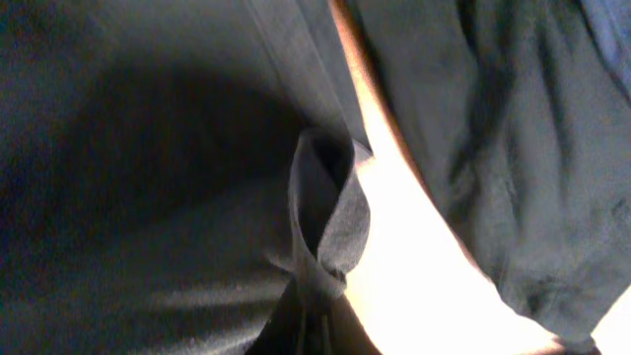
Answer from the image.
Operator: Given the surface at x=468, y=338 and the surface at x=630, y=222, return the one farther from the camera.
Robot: The surface at x=468, y=338 is farther.
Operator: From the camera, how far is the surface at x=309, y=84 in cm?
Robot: 16.6cm.
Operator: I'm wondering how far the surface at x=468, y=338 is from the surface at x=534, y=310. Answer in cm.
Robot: Just about 5.7cm.
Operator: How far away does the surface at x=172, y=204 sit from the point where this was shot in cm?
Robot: Around 18.2cm.
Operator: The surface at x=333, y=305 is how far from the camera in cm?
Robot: About 7.3cm from the camera.
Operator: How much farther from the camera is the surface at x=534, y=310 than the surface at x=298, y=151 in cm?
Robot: Something like 5.4cm.
